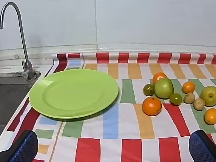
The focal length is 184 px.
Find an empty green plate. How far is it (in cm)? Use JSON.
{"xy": [74, 96], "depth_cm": 44.1}
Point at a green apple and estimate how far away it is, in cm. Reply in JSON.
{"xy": [164, 87], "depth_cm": 41.7}
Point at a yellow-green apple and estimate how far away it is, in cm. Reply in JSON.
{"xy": [210, 96], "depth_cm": 38.7}
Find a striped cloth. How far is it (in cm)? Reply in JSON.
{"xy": [130, 157], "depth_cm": 28.9}
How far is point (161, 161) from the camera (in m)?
0.277
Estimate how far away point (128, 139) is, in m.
0.325
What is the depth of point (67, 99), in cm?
42.7
